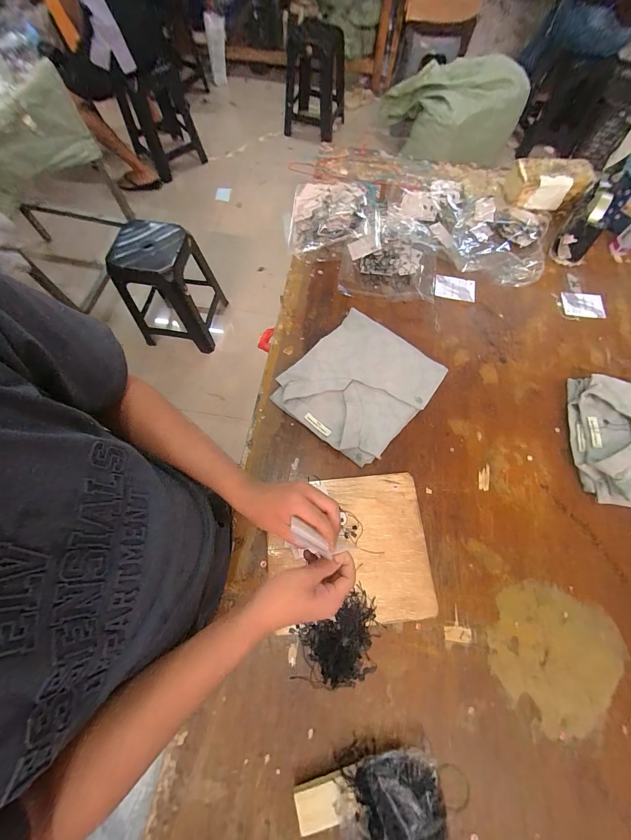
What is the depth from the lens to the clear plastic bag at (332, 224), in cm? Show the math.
Edge pixels: (289, 224), (376, 224)
True size across the view ≈ 23.7 cm
Size in the image = 376 - 289 = 87 px
Focal length ≈ 310 px
Depth = focal length * true size / size in the image = 310 * 23.7 / 87 = 84.4 cm
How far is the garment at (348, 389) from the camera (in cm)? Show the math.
Edge pixels: (310, 349), (409, 422)
True size across the view ≈ 26.1 cm
Size in the image = sqrt((409 - 310)^2 + (422 - 349)^2) = 123 px
Depth = focal length * true size / size in the image = 310 * 26.1 / 123 = 65.8 cm
